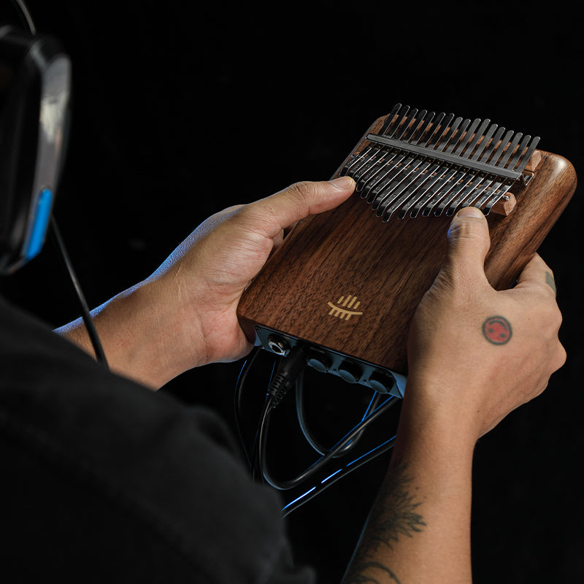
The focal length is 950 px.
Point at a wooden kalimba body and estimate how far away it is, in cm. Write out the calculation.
Location: (401, 239)
Edge pixels: (264, 347), (530, 136)
Apparent span = √((530 - 264)² + (347 - 136)²) = 340 px
Physical span ≈ 21.2 cm
Depth = focal length · physical span / apparent span = 950 · 21.2 / 340 = 59.2 cm
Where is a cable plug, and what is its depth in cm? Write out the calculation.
Location: (287, 374)
Edge pixels: (271, 406), (301, 347)
Apparent span = √((301 - 271)² + (406 - 347)²) = 66 px
Physical span ≈ 4.1 cm
Depth = focal length · physical span / apparent span = 950 · 4.1 / 66 = 59.0 cm
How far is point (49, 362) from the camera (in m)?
0.346
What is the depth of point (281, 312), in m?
0.587
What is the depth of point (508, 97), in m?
0.814
